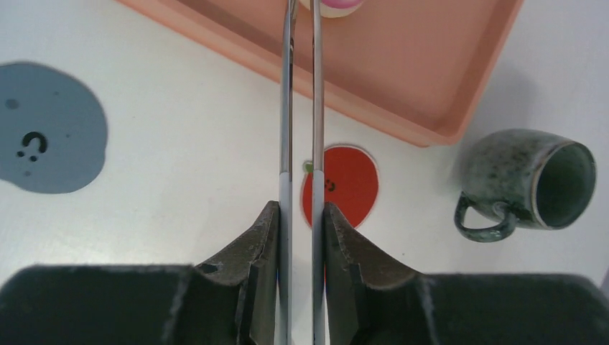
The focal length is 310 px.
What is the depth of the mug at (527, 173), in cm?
28.2
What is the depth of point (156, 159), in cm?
24.0
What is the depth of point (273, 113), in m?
0.26
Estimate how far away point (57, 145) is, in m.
0.22
